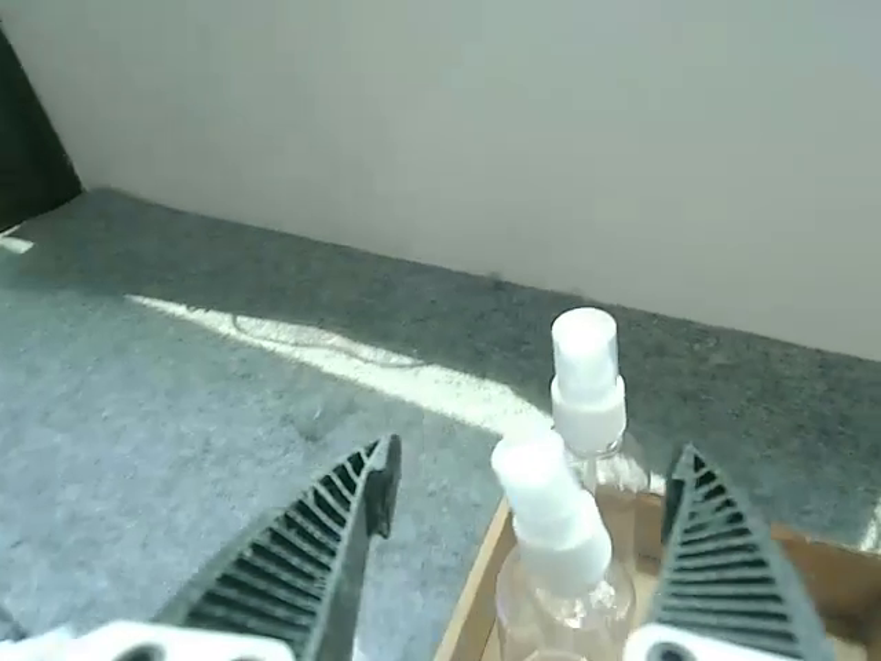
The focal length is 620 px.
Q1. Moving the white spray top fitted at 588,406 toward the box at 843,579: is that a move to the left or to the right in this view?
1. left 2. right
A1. 2. right

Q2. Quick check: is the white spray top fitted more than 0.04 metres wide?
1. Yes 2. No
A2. 2. No

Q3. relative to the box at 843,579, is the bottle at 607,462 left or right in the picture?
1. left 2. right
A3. 1. left

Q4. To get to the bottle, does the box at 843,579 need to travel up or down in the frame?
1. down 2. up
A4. 2. up

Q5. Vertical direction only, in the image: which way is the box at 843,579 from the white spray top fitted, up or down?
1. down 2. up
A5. 1. down

